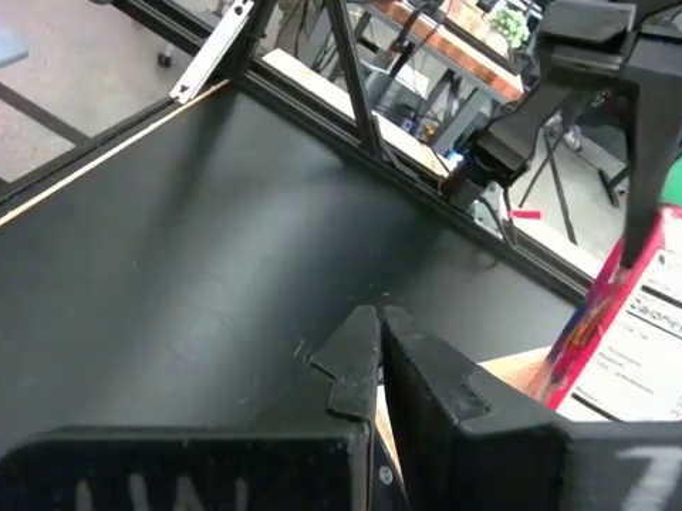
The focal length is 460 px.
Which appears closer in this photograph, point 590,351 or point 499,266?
point 590,351

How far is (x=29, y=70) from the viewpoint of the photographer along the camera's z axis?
1626mm

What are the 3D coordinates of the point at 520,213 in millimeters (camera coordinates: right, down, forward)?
(296, -69, 756)

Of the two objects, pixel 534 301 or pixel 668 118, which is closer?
pixel 668 118

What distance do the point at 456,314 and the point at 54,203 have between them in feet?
1.34

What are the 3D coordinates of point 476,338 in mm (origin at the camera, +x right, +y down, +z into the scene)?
(151, 92, 513)

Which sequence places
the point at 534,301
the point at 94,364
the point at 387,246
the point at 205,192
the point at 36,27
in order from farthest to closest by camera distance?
the point at 36,27
the point at 534,301
the point at 387,246
the point at 205,192
the point at 94,364

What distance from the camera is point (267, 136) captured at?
575 millimetres

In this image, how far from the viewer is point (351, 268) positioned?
1.596 ft

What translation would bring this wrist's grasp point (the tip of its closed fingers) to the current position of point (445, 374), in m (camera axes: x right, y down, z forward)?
(0.005, 0.001, -0.038)

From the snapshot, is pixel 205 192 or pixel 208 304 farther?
pixel 205 192

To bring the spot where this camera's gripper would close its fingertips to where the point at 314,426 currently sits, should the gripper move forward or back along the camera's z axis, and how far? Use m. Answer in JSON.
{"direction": "back", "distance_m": 0.053}

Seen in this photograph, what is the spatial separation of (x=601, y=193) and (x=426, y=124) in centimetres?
225.4

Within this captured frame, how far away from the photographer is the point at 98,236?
365mm

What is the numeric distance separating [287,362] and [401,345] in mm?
303

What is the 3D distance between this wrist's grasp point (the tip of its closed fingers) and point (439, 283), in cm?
45.1

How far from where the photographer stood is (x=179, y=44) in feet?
2.00

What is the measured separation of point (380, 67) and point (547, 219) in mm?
1509

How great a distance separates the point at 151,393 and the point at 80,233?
0.472 feet

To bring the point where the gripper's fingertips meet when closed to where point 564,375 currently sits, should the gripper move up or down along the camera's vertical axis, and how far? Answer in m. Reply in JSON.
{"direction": "down", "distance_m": 0.030}

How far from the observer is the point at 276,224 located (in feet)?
1.56

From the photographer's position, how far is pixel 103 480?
0.115ft

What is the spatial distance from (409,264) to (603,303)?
364 millimetres

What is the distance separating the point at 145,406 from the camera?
300mm

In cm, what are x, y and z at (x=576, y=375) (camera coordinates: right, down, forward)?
(9.0, 4.6, 17.5)

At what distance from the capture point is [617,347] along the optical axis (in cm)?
16.9

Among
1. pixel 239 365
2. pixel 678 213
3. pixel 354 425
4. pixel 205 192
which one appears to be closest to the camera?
pixel 354 425
